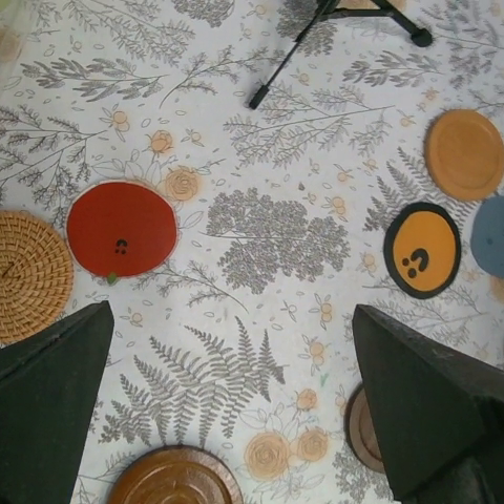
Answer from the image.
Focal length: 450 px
[request] To bring the woven coaster seen at x=4, y=268 to the middle of the view, should the image content be dragged left or right?
[reply] Right.
[request] After a horizontal flip of this frame, like a selfie preview, where would the woven coaster seen at x=4, y=268 appear: right or left?
[reply] Right.
